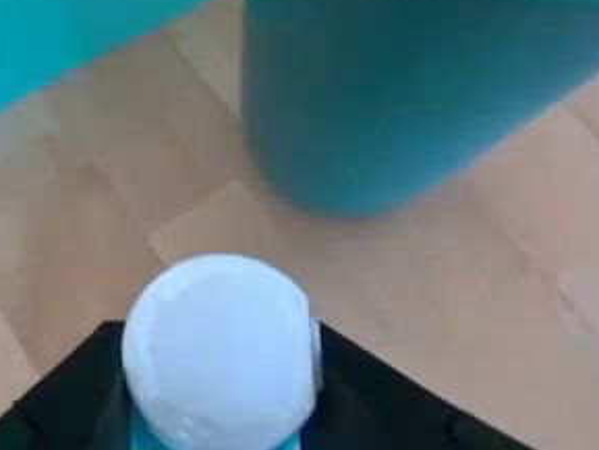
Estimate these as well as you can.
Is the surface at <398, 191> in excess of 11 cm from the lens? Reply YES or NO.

YES

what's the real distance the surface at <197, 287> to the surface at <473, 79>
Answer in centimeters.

6.1 cm

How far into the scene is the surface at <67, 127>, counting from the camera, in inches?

8.1 in

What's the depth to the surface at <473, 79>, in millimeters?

120 mm

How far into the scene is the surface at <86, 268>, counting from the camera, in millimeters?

192 mm

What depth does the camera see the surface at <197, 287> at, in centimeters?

8.8 cm

